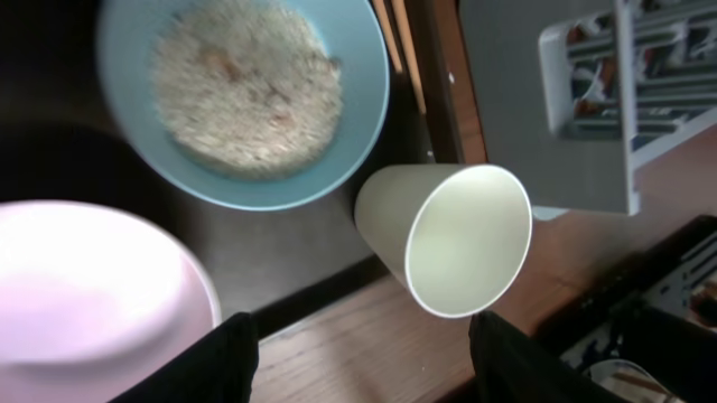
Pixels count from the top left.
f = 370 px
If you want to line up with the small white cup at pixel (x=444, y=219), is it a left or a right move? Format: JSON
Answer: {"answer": "right"}
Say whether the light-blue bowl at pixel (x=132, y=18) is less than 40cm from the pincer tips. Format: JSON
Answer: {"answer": true}
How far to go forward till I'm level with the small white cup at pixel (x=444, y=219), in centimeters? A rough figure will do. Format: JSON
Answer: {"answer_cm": 13}
